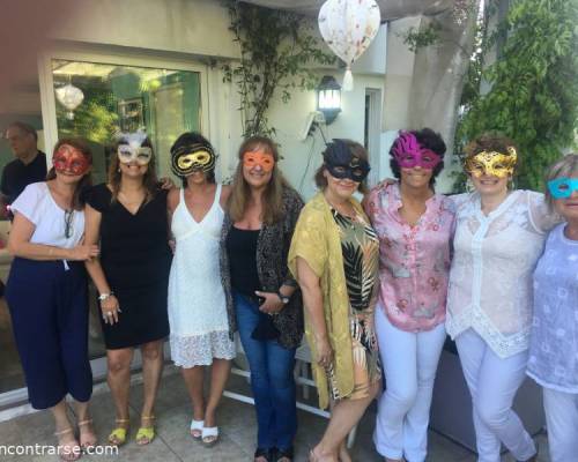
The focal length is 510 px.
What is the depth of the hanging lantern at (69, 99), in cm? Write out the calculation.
Edge pixels: (56, 87), (73, 119)
Actual size ~ 25.1 cm
Apparent size = sqrt((73 - 56)**2 + (119 - 87)**2) = 36 px
Depth = focal length * actual size / apparent size = 510 * 25.1 / 36 = 355.6 cm
